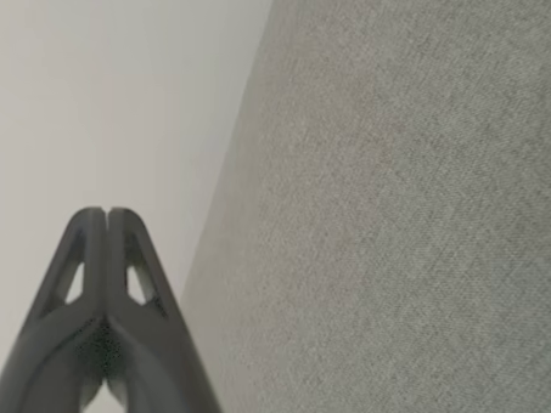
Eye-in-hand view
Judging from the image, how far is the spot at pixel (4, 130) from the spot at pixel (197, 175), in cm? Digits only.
22.7

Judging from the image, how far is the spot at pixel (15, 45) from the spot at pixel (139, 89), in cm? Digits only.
13.9

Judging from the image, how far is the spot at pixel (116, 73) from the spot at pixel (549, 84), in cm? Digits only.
49.8

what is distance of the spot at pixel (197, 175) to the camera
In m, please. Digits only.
0.694

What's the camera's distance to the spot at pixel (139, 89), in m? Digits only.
0.621

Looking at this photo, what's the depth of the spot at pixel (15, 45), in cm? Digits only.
55.0

